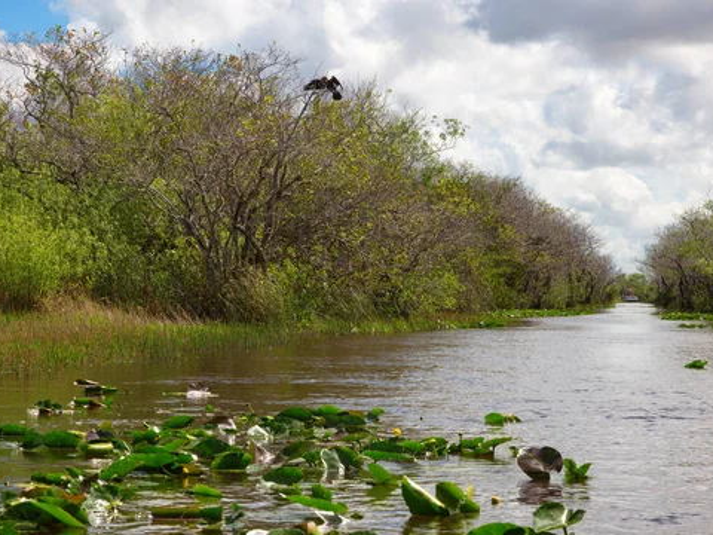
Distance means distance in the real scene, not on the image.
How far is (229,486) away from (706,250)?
245 ft

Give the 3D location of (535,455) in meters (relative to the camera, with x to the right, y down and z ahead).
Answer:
(1.39, 1.46, 7.41)

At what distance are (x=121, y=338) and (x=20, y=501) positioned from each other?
1329 centimetres

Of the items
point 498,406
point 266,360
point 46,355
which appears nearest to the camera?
point 498,406

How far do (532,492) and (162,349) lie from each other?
12.9 m

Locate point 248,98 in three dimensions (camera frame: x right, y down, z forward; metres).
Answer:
(-3.14, -4.92, 27.93)

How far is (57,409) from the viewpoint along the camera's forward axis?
1099cm

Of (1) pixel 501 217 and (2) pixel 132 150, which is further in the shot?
(1) pixel 501 217

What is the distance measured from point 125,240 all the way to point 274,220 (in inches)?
178

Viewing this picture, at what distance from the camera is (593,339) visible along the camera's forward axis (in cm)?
2994

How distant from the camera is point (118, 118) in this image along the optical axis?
102 feet

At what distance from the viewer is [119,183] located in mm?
30725

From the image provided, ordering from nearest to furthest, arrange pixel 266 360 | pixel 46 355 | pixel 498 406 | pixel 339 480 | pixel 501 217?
pixel 339 480 → pixel 498 406 → pixel 46 355 → pixel 266 360 → pixel 501 217

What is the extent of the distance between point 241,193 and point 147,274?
3553 mm

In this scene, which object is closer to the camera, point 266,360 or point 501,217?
point 266,360

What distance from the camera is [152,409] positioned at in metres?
11.6

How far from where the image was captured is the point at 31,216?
92.1 ft

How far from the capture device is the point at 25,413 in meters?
11.0

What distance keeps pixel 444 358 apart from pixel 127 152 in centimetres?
1302

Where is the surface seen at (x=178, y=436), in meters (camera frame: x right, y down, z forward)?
(-1.61, 1.53, 8.71)

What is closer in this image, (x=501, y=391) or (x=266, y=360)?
(x=501, y=391)

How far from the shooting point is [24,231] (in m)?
26.4

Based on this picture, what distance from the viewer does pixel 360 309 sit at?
30610 millimetres
